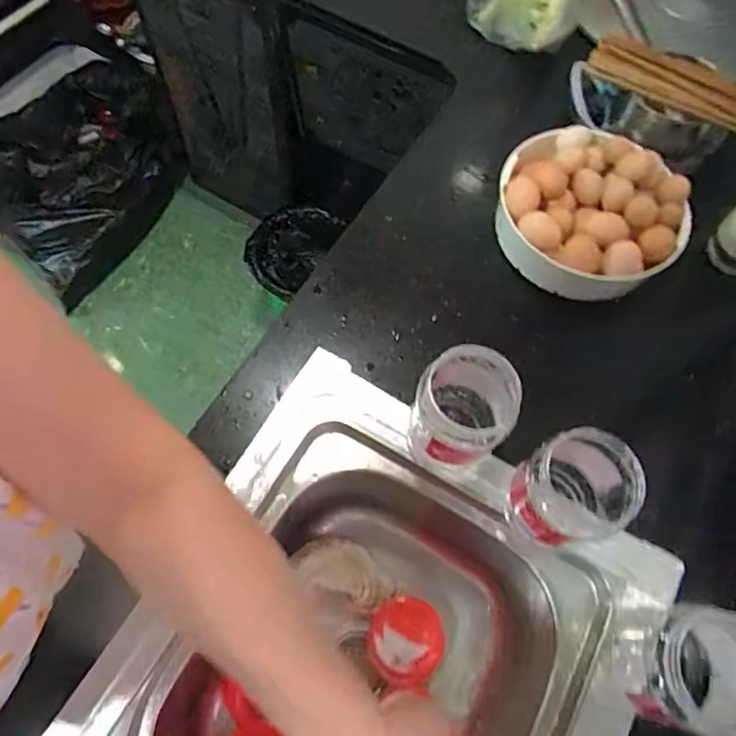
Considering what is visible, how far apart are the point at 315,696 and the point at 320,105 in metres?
1.033

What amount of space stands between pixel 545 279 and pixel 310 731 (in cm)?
51.6

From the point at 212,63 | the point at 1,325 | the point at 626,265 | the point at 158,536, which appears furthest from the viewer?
the point at 212,63

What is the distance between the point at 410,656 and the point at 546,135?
652 mm

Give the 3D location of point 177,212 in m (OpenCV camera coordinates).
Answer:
(-0.518, -0.424, 1.517)

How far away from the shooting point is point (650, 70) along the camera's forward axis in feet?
2.281

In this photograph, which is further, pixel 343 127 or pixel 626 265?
pixel 343 127

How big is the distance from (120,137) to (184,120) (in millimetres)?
253

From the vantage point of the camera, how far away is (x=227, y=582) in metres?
0.312

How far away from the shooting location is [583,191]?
26.35 inches

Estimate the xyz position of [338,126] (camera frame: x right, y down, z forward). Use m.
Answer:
(-0.059, -0.480, 1.109)

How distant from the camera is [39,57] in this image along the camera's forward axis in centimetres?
147.6

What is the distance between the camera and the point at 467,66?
872 mm

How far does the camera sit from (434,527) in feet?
2.221

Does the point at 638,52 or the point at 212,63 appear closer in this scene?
the point at 638,52

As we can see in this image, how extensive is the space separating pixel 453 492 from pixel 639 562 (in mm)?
191

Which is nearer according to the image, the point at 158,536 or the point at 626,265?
the point at 158,536

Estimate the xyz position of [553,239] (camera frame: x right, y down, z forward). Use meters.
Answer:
(0.210, -0.146, 0.633)

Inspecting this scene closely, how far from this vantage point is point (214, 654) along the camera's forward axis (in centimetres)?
33.5

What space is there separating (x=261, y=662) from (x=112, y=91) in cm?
156.1

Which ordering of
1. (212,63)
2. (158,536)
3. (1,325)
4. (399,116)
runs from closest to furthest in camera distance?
(1,325), (158,536), (399,116), (212,63)

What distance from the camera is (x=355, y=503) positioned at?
2.315 ft

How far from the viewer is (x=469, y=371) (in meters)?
0.562
